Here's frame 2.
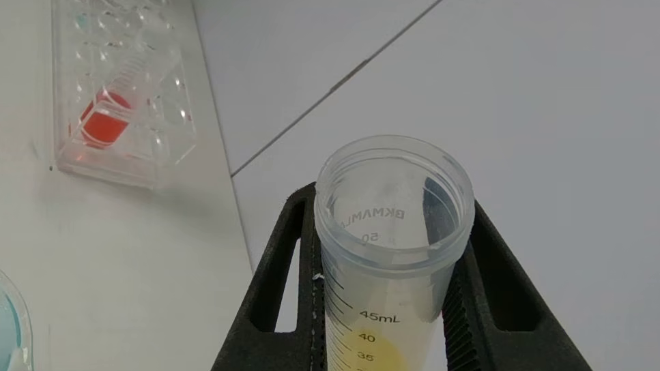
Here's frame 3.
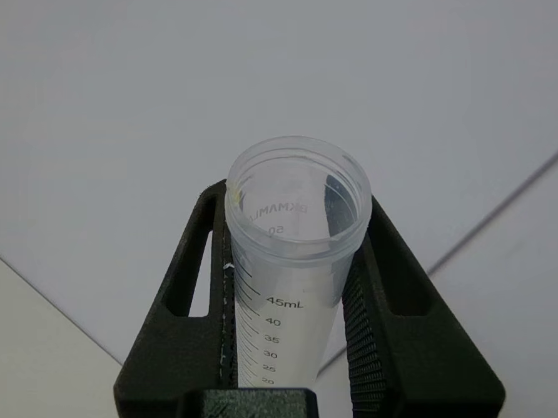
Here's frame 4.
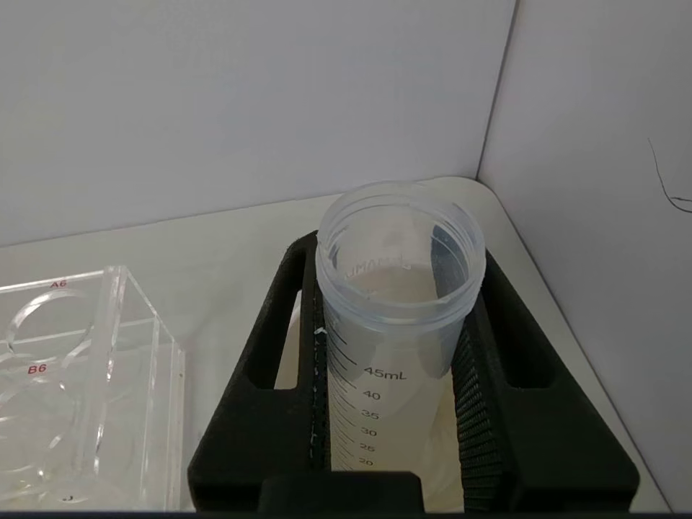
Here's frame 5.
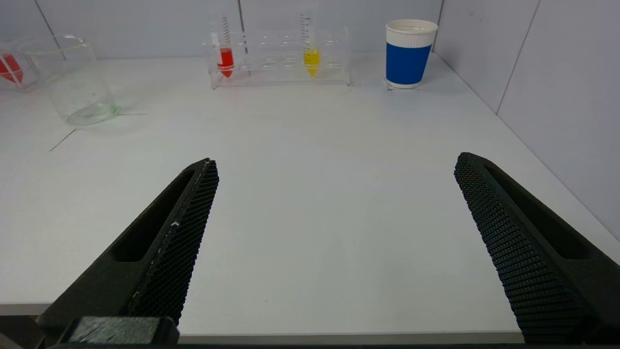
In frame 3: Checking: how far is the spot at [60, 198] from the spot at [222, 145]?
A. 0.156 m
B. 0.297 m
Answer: A
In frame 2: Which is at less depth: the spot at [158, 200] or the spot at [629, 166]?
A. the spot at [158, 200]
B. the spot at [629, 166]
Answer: B
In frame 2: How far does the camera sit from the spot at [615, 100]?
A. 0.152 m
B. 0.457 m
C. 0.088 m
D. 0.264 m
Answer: D
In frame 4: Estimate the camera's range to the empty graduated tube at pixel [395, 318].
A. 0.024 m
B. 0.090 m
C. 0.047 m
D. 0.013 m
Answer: B
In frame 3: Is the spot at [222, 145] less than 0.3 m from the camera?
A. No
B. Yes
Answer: B
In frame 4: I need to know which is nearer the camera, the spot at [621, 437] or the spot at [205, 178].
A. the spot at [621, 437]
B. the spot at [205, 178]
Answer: A
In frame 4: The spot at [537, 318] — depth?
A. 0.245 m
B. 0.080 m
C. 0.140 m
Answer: A
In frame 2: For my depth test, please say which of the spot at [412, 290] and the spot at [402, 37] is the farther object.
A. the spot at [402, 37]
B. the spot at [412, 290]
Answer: A
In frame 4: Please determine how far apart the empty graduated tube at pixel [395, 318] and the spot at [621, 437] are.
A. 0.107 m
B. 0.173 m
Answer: B
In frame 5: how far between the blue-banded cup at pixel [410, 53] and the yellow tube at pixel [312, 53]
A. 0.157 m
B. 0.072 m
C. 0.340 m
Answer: A
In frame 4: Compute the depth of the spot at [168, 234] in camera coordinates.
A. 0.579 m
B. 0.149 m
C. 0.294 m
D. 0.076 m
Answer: C
